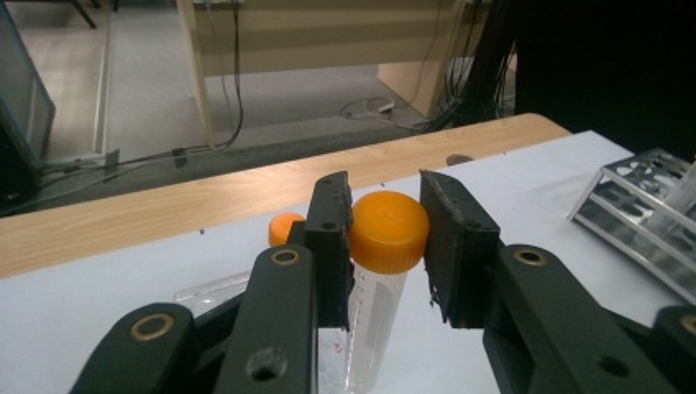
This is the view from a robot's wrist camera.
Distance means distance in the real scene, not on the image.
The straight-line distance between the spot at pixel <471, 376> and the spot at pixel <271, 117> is 1.74 metres.
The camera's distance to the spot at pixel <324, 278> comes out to 0.08 metres.
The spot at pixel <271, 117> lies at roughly 1.84 metres from the camera.
